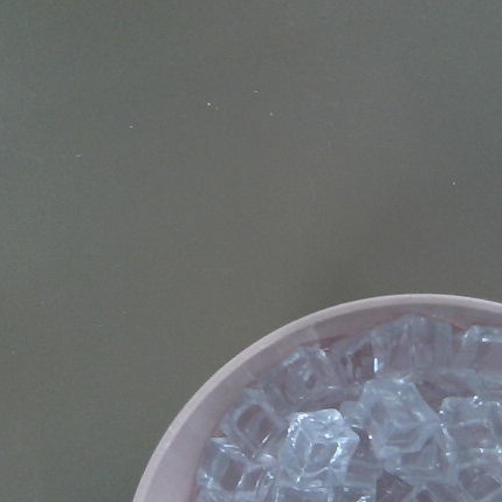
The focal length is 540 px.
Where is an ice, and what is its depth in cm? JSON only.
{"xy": [317, 448], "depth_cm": 21.9}
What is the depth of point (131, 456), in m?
0.28
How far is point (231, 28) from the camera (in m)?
0.28
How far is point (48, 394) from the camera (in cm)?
28.4
